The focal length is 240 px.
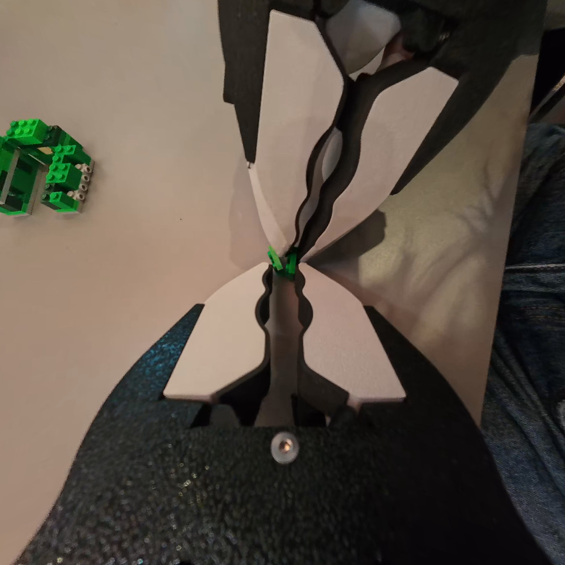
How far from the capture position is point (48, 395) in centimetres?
14.7

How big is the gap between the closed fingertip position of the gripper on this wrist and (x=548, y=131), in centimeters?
32.3

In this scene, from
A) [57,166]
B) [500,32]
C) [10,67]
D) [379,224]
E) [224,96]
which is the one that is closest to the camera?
[500,32]

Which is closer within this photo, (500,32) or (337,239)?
(500,32)

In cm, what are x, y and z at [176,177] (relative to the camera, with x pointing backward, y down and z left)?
(-17.9, -7.9, 8.0)

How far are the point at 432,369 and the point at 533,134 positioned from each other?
319 mm

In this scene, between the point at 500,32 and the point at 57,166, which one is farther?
the point at 57,166

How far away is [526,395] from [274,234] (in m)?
0.226

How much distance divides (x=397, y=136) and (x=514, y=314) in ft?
0.601

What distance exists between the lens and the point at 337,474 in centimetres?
4.6

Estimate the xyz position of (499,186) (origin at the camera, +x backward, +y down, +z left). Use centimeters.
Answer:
(-14.4, -5.9, -13.2)

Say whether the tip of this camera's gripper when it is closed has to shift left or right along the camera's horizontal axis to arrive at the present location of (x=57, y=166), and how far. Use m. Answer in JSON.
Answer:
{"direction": "left", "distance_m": 0.166}

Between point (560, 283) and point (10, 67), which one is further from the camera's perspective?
point (10, 67)

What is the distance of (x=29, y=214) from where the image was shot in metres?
0.187

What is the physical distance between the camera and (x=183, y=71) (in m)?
0.207

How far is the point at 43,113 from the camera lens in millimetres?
217

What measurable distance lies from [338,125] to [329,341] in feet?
0.309

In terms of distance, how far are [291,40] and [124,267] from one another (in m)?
0.159

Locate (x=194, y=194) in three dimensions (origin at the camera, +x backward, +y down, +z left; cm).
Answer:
(-17.3, -6.4, 6.4)

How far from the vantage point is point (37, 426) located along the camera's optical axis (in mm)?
143

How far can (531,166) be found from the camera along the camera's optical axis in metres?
0.219

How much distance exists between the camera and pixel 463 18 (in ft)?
0.220

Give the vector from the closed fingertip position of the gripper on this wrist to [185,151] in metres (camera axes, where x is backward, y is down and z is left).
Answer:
(-0.040, -0.093, 0.076)

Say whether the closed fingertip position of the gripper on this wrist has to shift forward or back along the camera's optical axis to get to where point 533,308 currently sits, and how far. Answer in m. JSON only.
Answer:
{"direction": "forward", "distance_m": 0.028}

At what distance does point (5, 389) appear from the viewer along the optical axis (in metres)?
0.152

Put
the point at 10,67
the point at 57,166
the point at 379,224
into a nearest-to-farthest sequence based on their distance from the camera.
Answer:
the point at 379,224, the point at 57,166, the point at 10,67
